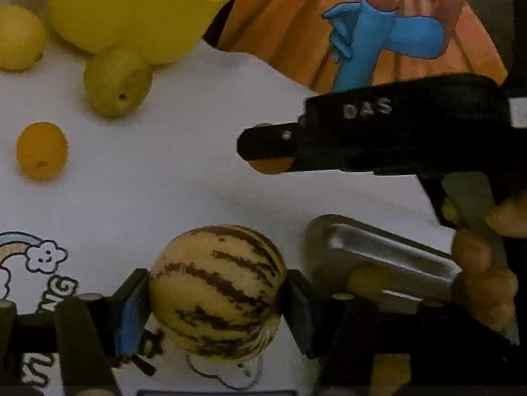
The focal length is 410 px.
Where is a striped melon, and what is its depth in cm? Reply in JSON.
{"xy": [217, 279], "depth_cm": 12.7}
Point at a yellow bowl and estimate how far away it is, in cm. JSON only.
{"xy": [99, 12], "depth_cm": 32.9}
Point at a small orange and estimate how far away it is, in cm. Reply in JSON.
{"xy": [43, 148], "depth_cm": 22.3}
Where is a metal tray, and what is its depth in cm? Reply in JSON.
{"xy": [338, 244], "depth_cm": 28.8}
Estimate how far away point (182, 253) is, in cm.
13.7
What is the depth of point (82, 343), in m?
0.079
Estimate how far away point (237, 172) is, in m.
0.323
